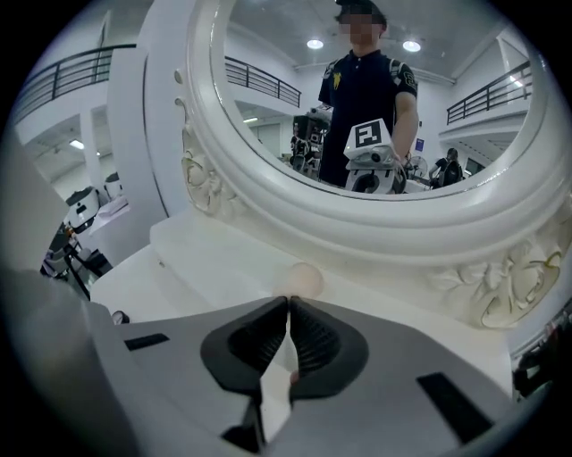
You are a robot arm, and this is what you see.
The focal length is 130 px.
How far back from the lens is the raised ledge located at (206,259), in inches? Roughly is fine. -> 7 in, roughly.
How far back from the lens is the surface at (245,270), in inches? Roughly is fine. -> 7 in, roughly.
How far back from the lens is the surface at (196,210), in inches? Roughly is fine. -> 12 in, roughly.
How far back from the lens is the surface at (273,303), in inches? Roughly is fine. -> 4 in, roughly.
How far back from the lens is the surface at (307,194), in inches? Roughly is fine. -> 5 in, roughly.
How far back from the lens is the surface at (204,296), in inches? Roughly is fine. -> 5 in, roughly.
